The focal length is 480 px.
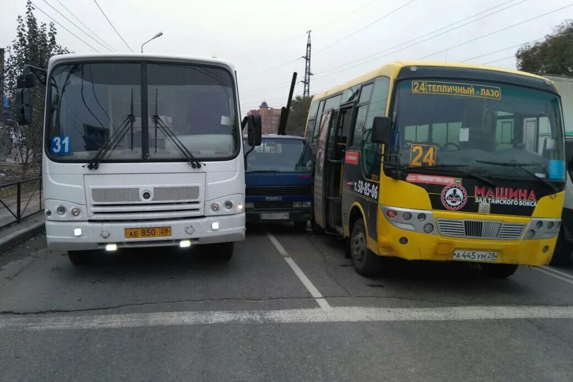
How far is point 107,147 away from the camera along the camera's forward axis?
5.89 meters

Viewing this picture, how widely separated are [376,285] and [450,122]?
2.25 m

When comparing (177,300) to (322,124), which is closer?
(177,300)

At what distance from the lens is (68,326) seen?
4645mm

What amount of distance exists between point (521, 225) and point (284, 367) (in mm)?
3427

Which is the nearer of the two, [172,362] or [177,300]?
[172,362]

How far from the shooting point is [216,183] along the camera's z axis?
612 centimetres

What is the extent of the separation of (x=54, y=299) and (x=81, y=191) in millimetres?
1279

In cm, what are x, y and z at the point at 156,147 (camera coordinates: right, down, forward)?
(-163, -55, 600)

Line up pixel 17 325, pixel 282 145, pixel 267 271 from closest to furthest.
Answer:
pixel 17 325
pixel 267 271
pixel 282 145

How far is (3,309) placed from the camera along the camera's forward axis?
16.9 feet

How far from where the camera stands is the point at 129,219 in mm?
5848

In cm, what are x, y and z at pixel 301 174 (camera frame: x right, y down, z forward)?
(30, -35, 991)

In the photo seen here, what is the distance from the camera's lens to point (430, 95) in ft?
18.8

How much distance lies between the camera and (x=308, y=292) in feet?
19.3

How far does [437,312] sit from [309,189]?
493 centimetres

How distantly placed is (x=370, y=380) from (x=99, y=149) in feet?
13.6

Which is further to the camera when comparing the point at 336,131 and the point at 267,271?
the point at 336,131

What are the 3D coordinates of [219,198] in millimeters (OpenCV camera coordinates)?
(-855, 95, 6145)

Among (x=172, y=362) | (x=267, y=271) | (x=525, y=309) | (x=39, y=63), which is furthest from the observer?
(x=39, y=63)

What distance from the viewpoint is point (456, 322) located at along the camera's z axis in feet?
16.3

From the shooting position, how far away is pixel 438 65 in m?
5.84

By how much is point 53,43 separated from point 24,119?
9235mm
